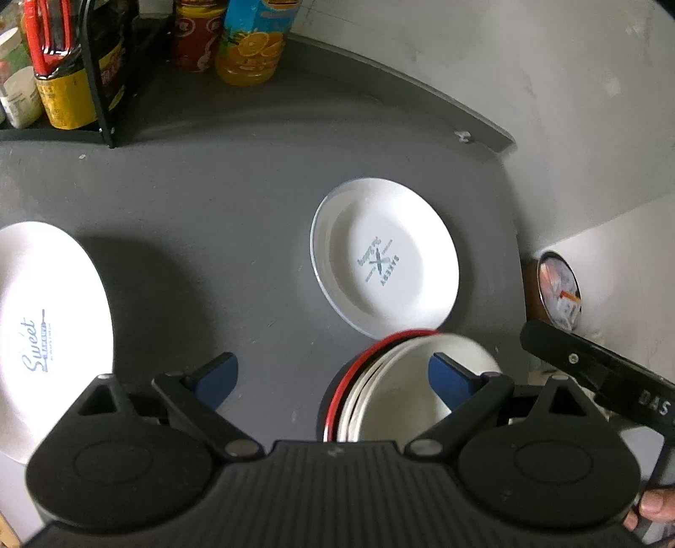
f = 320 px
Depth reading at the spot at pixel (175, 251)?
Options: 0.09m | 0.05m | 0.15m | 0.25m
0.25m
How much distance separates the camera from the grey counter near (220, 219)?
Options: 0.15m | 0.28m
0.28m
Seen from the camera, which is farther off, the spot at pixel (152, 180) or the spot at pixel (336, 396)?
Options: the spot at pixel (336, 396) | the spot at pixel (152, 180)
the spot at pixel (152, 180)
